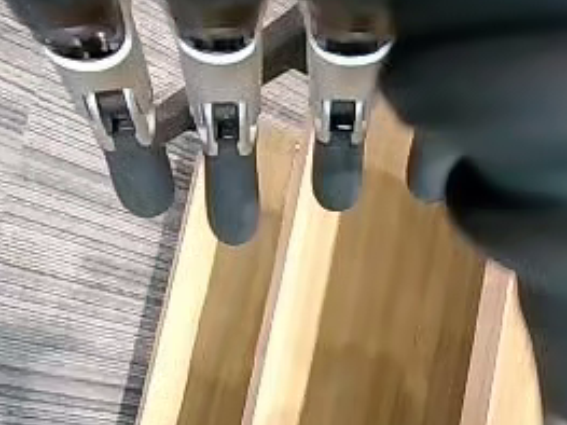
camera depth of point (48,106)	59.9 cm
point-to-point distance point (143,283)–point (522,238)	58.7 cm
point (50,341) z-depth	56.8 cm
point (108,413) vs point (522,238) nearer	point (522,238)
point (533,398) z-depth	23.0 cm
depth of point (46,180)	58.8 cm
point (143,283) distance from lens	62.3 cm
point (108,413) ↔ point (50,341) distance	8.5 cm
